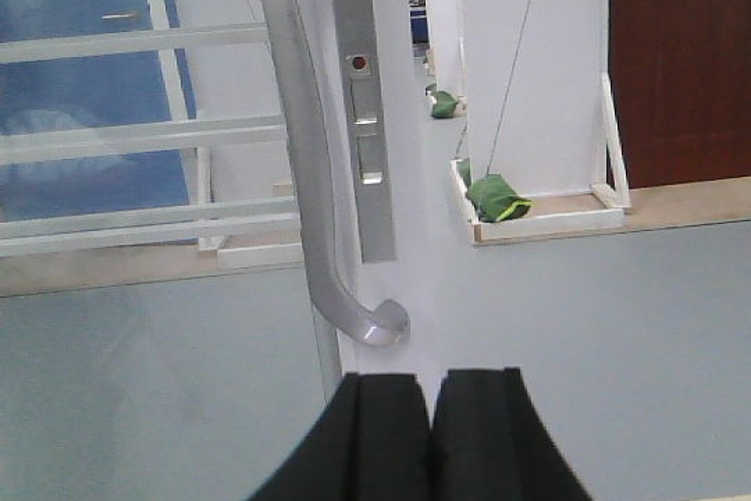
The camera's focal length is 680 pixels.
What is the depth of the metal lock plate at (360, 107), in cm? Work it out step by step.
Real span ~ 2.6 cm
Edge pixels: (345, 109), (381, 105)
Span in pixels = sqrt((381 - 345)**2 + (109 - 105)**2) = 36 px
Depth = focal length * real span / span in pixels = 680 * 2.6 / 36 = 49.1 cm
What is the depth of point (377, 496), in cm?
8.6
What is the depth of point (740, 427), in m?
1.630
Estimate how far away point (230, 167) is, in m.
0.508
